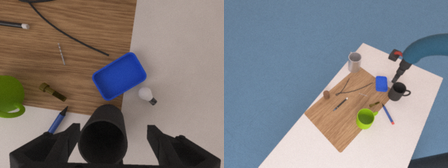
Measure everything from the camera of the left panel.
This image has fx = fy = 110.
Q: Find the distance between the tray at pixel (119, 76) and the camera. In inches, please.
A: about 9.9in
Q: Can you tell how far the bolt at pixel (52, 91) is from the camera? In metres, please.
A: about 0.248m
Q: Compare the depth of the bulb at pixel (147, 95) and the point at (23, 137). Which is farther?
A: the point at (23, 137)
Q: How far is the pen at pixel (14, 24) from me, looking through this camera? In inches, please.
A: about 9.8in
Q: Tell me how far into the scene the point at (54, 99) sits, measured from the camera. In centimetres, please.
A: about 26.3cm
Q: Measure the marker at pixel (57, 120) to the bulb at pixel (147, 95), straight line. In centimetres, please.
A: about 20.2cm
